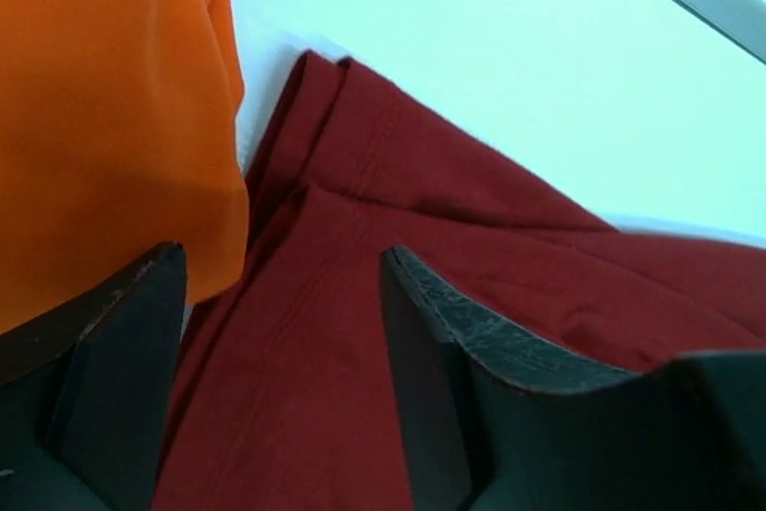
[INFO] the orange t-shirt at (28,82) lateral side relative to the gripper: left
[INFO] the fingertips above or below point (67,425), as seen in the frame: above
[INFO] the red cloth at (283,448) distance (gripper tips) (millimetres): 103
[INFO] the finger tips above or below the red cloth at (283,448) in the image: above
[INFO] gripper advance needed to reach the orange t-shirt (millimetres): 13
